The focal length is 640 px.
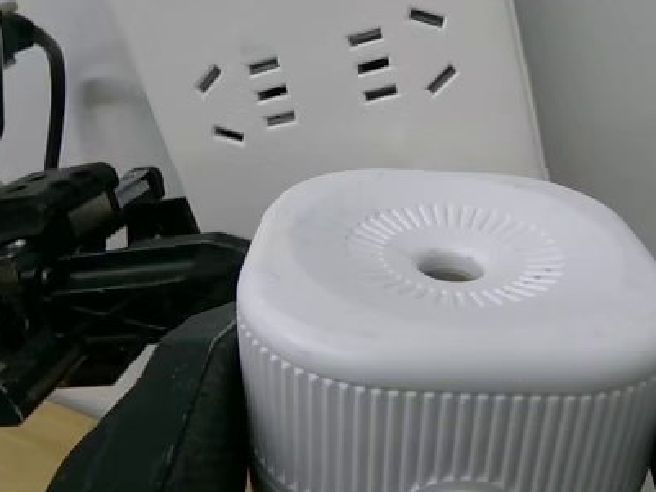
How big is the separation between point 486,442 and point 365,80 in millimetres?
103

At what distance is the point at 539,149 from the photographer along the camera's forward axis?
153 mm

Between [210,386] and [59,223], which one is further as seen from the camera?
[59,223]

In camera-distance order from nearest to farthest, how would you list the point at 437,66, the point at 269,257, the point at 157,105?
the point at 269,257
the point at 437,66
the point at 157,105

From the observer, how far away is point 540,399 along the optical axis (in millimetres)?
64

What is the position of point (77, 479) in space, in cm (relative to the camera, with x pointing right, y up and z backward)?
(-2.4, -2.2, -6.3)

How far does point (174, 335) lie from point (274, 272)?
16 millimetres

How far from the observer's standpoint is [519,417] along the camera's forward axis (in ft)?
0.214

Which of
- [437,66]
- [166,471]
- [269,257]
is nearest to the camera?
[166,471]

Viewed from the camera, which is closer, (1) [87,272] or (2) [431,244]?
(2) [431,244]

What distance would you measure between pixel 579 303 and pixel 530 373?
0.046ft

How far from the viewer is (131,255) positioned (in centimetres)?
16.5

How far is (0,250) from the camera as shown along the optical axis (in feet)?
0.540

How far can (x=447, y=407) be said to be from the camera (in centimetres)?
6.5

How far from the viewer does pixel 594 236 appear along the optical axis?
93 millimetres

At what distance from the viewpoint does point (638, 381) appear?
0.066 metres

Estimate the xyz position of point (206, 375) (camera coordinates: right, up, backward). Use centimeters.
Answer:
(-1.4, -1.5, -7.4)

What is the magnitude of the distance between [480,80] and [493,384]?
9.8 cm

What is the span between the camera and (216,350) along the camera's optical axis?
0.079 meters

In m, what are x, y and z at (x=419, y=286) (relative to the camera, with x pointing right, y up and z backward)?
(0.011, -0.005, -0.078)

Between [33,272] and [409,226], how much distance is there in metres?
0.107

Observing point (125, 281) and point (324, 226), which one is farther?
point (125, 281)

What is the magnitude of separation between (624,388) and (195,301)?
11.4 centimetres
